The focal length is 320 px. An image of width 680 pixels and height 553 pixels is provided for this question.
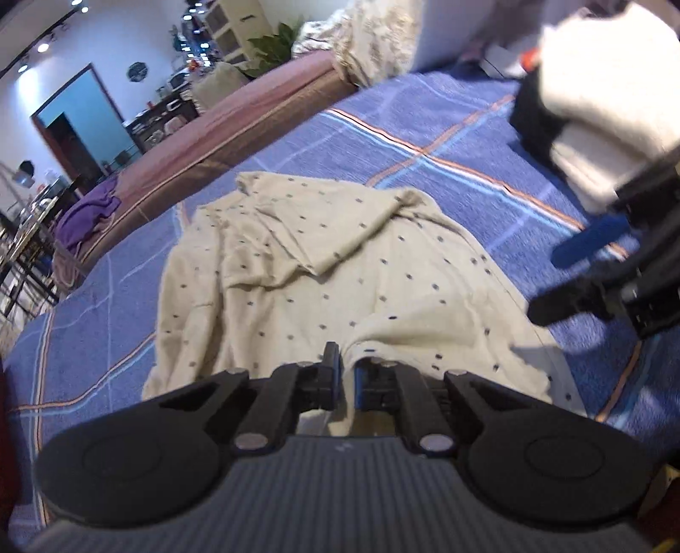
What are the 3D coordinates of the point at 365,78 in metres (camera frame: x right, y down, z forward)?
(0.075, -0.657, 0.911)

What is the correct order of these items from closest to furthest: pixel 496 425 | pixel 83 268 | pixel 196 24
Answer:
pixel 496 425, pixel 83 268, pixel 196 24

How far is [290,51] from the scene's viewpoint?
5.710ft

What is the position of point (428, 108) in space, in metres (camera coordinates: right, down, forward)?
(0.129, -0.254, 0.420)

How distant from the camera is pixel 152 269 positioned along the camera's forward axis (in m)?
0.383

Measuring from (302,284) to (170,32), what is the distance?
5.158 meters

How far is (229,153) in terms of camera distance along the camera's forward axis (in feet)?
2.736

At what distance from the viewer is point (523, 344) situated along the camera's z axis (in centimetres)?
17.5

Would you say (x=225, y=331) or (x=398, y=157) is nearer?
(x=225, y=331)

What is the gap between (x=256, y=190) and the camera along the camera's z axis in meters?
0.387

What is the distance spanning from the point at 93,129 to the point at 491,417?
526.9 centimetres

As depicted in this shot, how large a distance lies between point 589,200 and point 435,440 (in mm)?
268

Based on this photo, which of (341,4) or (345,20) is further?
(341,4)

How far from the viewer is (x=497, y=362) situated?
0.563ft

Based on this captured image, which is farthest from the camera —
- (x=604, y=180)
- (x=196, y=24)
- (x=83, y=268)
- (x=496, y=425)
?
(x=196, y=24)

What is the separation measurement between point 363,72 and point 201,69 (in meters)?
3.361

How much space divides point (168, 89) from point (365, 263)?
196.80 inches

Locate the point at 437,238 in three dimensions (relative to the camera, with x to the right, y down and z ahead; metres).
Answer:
(0.080, -0.031, 0.259)

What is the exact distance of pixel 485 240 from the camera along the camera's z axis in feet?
0.816

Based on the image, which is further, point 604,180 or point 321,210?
point 321,210

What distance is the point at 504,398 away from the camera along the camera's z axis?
76 mm

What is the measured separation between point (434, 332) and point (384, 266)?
0.085m

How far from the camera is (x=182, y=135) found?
0.981 metres
